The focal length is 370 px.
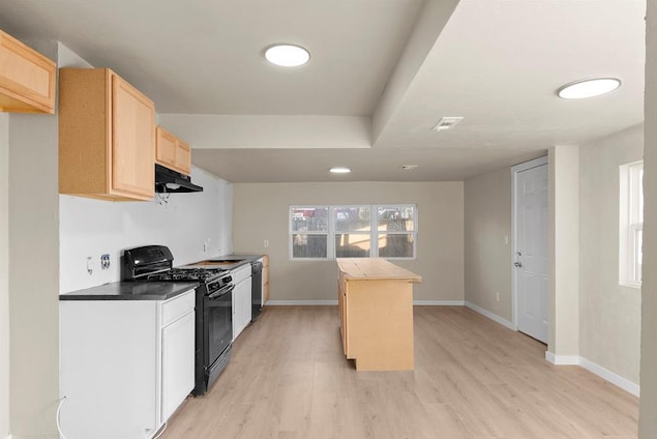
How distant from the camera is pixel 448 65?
1818 millimetres

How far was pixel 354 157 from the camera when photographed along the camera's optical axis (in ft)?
13.4

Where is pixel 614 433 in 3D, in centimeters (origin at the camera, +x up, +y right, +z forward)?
(-138, 185, 242)

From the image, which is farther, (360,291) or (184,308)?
(360,291)

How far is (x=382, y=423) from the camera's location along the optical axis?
8.25ft

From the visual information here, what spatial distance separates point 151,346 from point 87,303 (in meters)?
0.45

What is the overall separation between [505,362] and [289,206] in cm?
406

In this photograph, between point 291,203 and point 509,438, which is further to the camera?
point 291,203

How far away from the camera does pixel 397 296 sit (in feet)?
11.6

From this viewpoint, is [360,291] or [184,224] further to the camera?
[184,224]

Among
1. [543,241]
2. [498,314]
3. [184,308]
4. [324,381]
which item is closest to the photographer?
[184,308]

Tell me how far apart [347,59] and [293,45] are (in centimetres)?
38

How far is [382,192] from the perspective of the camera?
21.2 ft

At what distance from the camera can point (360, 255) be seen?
655 centimetres

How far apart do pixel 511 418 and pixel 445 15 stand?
258 cm

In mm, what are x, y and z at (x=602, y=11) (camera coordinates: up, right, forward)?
(766, 1012, 1378)

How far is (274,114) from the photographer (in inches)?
136

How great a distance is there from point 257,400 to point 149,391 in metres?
0.88

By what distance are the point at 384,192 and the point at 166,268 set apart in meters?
3.96

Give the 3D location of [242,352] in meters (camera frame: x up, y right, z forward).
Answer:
(-1.41, -0.91, 3.94)

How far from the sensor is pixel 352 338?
11.5ft

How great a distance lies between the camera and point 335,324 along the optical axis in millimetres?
5096

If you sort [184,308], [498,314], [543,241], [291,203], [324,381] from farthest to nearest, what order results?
[291,203]
[498,314]
[543,241]
[324,381]
[184,308]
